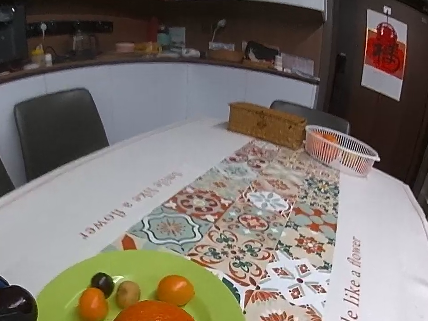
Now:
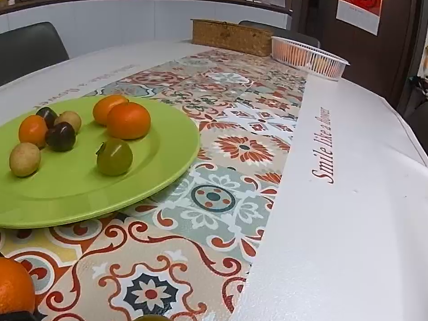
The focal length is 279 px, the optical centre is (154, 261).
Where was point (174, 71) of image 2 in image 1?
[217, 190]
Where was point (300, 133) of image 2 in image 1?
[332, 293]
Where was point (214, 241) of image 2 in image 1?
out of view
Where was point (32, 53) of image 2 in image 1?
[68, 122]
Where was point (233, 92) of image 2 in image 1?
[274, 231]
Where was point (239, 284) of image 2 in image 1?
out of view
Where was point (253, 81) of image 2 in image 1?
[291, 206]
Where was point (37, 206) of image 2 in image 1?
out of view
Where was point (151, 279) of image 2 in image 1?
out of view
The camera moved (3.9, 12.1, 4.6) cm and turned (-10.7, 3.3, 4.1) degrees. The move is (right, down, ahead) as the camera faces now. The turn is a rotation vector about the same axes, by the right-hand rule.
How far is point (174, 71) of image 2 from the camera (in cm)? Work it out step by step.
In image 1: (217, 190)
Lens distortion: too large to triangulate
Estimated depth: about 43.1 cm
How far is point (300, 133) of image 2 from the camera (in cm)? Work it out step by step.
In image 1: (332, 293)
Lens distortion: too large to triangulate
Estimated depth: about 27.7 cm
